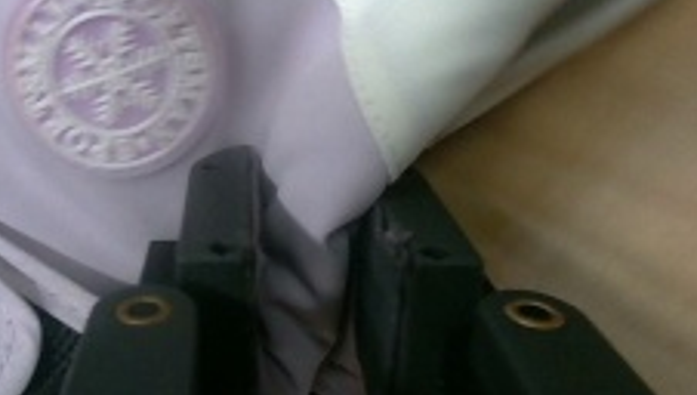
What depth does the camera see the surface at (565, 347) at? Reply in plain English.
Looking through the camera, the surface at (565, 347) is about 6.9 cm away.
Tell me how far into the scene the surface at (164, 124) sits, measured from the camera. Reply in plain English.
The camera is separated from the surface at (164, 124) by 8.9 cm.
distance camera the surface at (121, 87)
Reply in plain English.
The surface at (121, 87) lies at roughly 8.6 cm from the camera.
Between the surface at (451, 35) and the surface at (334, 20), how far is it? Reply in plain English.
The vector from the surface at (334, 20) to the surface at (451, 35) has a length of 1.5 cm.
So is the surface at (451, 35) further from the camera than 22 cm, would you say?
Nope
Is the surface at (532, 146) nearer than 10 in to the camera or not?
Yep
